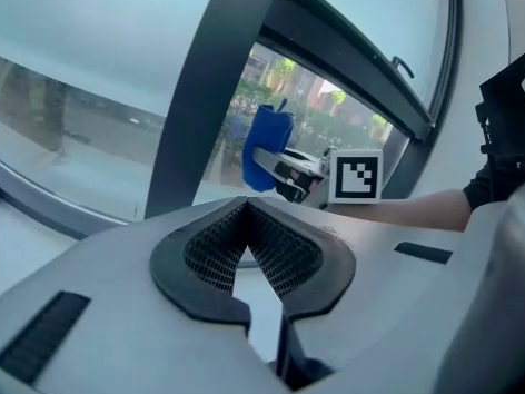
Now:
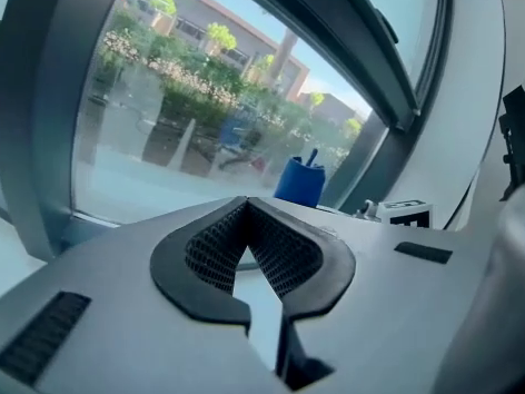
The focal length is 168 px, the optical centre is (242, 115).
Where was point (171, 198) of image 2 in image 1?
hidden
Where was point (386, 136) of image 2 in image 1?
[407, 145]
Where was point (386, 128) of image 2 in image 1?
[407, 138]
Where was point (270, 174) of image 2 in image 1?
hidden
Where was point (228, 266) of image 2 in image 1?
on the gripper
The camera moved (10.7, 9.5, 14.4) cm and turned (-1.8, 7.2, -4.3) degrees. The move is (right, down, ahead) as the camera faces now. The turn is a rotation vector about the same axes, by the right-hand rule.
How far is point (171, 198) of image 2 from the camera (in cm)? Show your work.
Match in image 1: hidden, so can't triangulate
Estimated depth ≈ 36.1 cm
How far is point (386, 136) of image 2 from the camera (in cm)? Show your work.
Match in image 1: (407, 145)
Lens distortion: too large to triangulate
Estimated depth ≈ 55.7 cm
